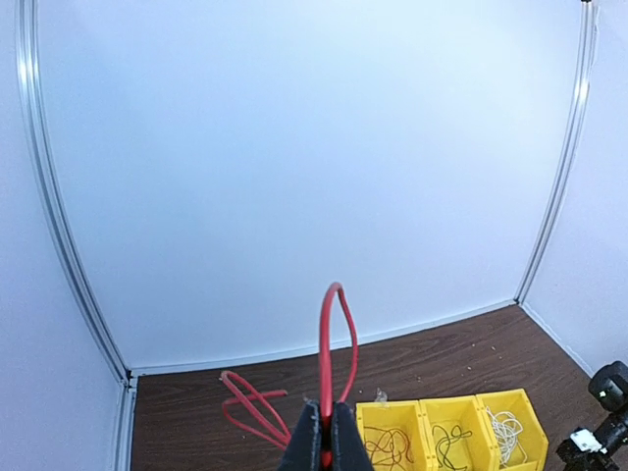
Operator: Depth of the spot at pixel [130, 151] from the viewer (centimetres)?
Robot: 47.0 cm
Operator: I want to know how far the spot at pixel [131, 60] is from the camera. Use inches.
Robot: 15.8 in
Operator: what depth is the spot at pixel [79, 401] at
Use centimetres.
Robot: 43.9 cm
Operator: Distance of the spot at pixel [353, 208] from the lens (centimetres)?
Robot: 64.6 cm
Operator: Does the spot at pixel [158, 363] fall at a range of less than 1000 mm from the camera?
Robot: yep
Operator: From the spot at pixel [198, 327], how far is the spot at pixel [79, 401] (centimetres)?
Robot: 30.5 cm
